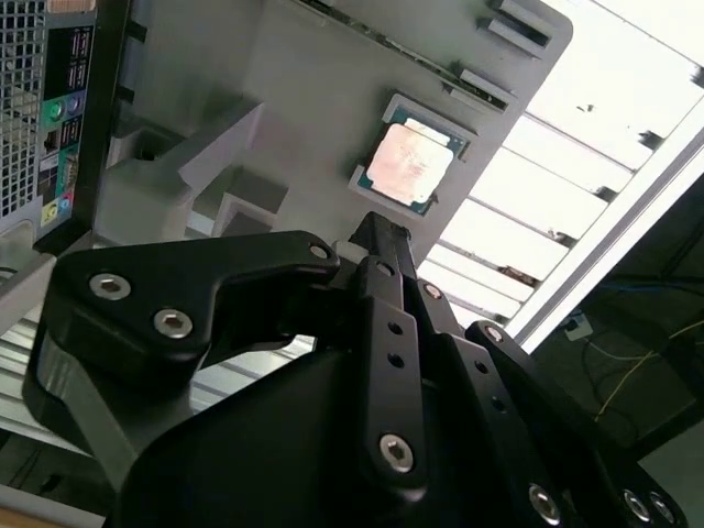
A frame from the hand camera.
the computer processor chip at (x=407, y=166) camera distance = 26 centimetres.
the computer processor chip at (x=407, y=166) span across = 4 centimetres.
